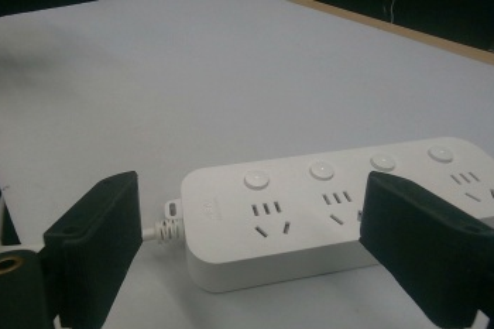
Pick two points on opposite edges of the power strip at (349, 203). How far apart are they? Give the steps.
True span ≈ 7.3 cm
Edge pixels: (342, 151), (358, 265)
Span in the image = √((358 − 342)² + (265 − 151)²) = 115 px
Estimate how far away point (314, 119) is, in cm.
28.7
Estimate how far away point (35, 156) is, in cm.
24.7
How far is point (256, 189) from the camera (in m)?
0.180
